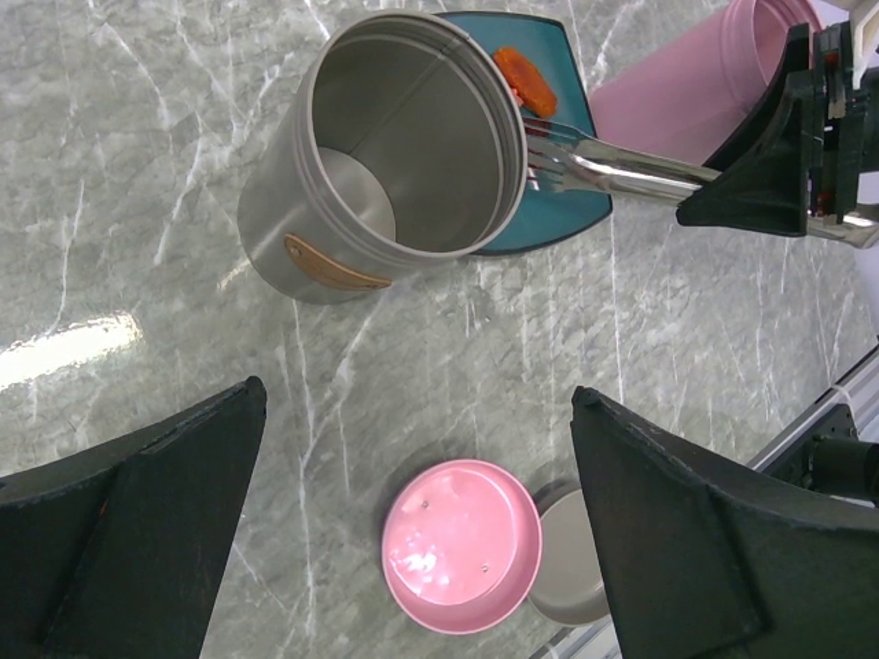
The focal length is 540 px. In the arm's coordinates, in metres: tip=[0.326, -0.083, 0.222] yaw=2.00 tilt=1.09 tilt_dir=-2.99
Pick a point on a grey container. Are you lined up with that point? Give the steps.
Grey container: pixel (389, 172)
Where the gripper would land if it went straight down: (268, 401)
Offset right in the picture ≈ 0.063 m
Offset up in the picture ≈ 0.152 m
Picture right, in the arm's axes = (cos(yaw), sin(yaw)) = (cos(2.00), sin(2.00)) = (-0.416, 0.909)
Picture up, in the arm's axes = (-sin(yaw), cos(yaw)) = (-0.909, -0.416)
Move = offset right × picture right + offset up × picture up = 0.063 × (-0.416, 0.909) + 0.152 × (-0.909, -0.416) = (-0.164, -0.006) m
Target = tip + move = (0.326, -0.083) + (-0.164, -0.006) = (0.162, -0.089) m
Length of the move = √((-0.164)² + (-0.006)²) = 0.164 m
Lined up (within 0.02 m)? 0.164 ≥ 0.02, so no
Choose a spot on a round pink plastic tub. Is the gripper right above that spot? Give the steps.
Round pink plastic tub: pixel (462, 541)
Where the gripper would land if it went straight down: (268, 401)
Offset right in the picture ≈ 0.137 m
Offset up in the picture ≈ -0.095 m
Picture right, in the arm's axes = (cos(yaw), sin(yaw)) = (cos(2.00), sin(2.00)) = (-0.416, 0.909)
Picture up, in the arm's axes = (-sin(yaw), cos(yaw)) = (-0.909, -0.416)
Move = offset right × picture right + offset up × picture up = 0.137 × (-0.416, 0.909) + (-0.095) × (-0.909, -0.416) = (0.029, 0.164) m
Target = tip + move = (0.326, -0.083) + (0.029, 0.164) = (0.355, 0.081) m
Length of the move = √(0.029² + 0.164²) = 0.167 m
Lined up (within 0.02 m)? 0.167 ≥ 0.02, so no
